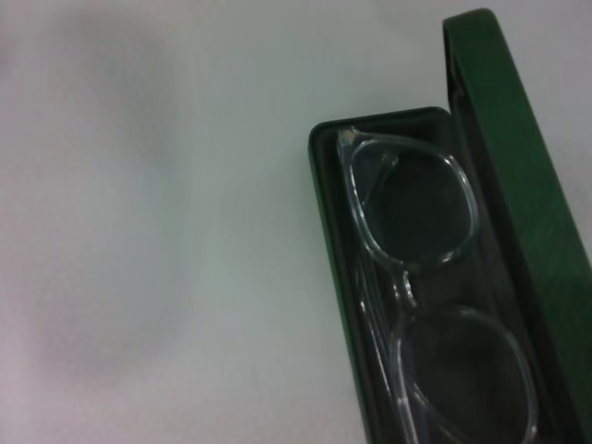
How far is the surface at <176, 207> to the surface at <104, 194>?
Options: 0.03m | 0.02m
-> 0.03m
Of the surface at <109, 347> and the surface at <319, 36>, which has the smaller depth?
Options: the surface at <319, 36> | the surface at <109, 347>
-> the surface at <109, 347>
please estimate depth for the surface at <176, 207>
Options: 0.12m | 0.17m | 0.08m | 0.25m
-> 0.25m
